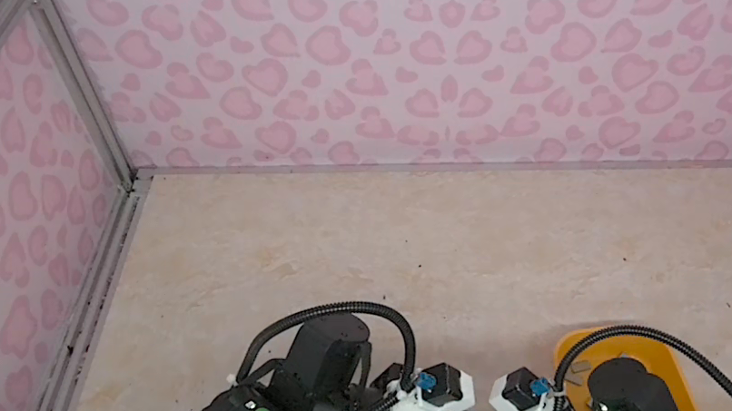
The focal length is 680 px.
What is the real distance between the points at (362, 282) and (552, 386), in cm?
47.4
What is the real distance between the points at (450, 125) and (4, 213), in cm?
70.0
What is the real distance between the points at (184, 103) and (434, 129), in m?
0.433
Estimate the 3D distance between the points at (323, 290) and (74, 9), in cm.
56.3
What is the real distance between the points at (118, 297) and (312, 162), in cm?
41.0
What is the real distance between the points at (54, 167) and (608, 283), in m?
0.889
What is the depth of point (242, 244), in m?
1.134
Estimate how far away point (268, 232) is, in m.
1.152
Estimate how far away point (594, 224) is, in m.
1.159
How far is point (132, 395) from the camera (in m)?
0.956
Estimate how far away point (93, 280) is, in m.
1.136
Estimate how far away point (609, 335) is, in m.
0.658
